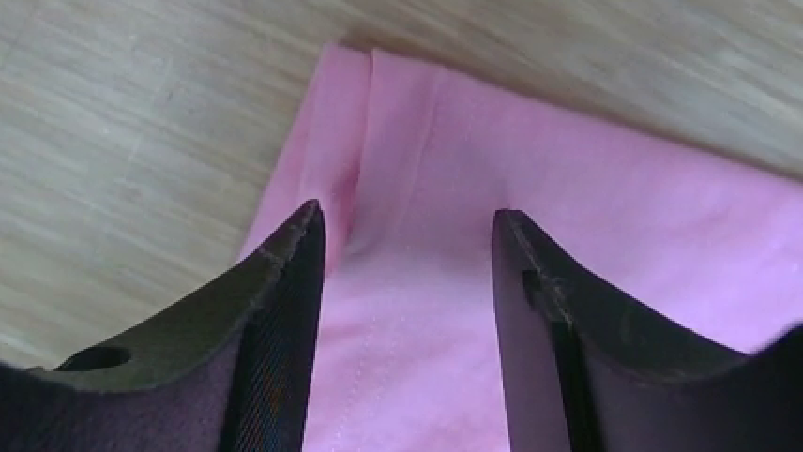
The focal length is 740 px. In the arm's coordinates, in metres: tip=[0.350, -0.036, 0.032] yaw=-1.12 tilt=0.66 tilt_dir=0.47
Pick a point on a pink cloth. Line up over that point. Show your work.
Pink cloth: pixel (409, 150)
Where the gripper would land: (414, 202)
Gap right in the image: about -0.001 m
Gap up in the image: about 0.012 m
Image right, in the arm's axes = (cos(yaw), sin(yaw)) = (cos(-1.12), sin(-1.12)) = (0.436, -0.900)
Image up, in the arm's axes = (-sin(yaw), cos(yaw)) = (0.900, 0.436)
Move = gap right * image right + gap up * image up = -0.001 * (0.436, -0.900) + 0.012 * (0.900, 0.436) = (0.010, 0.006) m
New position = tip + move = (0.350, -0.036) + (0.010, 0.006) = (0.360, -0.030) m
Length of the move = sqrt(0.010^2 + 0.006^2) = 0.012 m
Lined up before moving (within 0.02 m)? 0.012 < 0.02, so yes
